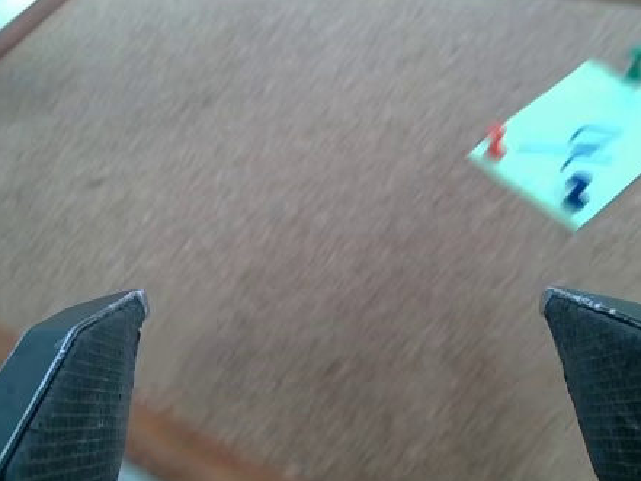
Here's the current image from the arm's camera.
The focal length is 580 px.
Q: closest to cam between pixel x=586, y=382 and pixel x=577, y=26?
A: Pixel x=586, y=382.
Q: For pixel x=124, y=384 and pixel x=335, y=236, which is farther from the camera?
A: Pixel x=335, y=236.
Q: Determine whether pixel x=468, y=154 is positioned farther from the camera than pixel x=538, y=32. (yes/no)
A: No.
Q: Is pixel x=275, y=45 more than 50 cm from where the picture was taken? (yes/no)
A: No.
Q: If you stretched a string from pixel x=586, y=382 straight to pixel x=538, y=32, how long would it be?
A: ~22.3 cm.
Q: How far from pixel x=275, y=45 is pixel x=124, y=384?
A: ~24.2 cm.
